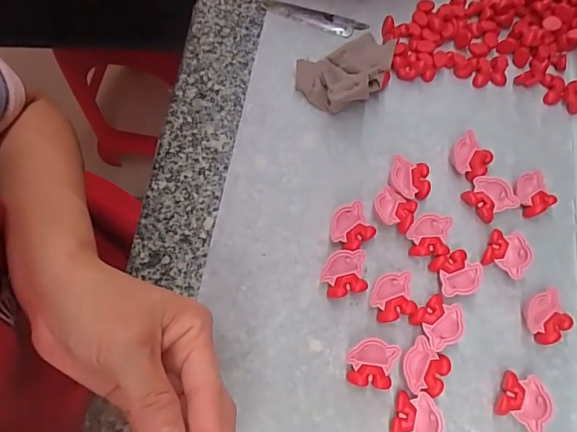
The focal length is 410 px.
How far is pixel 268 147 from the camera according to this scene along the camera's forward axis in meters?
0.35

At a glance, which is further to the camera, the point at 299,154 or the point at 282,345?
the point at 299,154

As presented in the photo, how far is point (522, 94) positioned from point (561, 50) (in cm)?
5.9

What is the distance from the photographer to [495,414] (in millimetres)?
297

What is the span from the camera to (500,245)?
0.32 m

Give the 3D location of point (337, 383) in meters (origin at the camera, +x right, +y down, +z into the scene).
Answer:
(0.036, 0.123, 0.299)

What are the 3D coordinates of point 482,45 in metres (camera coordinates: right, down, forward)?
(0.183, -0.161, 0.387)

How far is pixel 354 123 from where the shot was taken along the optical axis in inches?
14.59

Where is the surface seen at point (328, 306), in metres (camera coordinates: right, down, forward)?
(0.031, 0.070, 0.317)

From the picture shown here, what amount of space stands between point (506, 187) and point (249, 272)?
0.724 feet

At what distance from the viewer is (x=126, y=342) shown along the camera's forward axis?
18.4 centimetres

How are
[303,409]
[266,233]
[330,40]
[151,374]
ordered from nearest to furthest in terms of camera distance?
[151,374], [303,409], [266,233], [330,40]

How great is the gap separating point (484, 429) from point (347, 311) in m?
0.13

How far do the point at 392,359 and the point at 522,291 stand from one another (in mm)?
124

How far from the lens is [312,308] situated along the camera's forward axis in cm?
31.6

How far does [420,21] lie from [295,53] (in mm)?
125

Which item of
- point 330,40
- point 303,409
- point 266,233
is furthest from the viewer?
point 330,40

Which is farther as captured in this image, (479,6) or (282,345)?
(479,6)

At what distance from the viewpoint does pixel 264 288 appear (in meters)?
0.32

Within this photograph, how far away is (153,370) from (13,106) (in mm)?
228

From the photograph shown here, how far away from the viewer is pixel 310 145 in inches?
14.17

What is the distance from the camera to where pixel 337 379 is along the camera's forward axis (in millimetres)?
300

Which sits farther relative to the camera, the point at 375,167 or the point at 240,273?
the point at 375,167
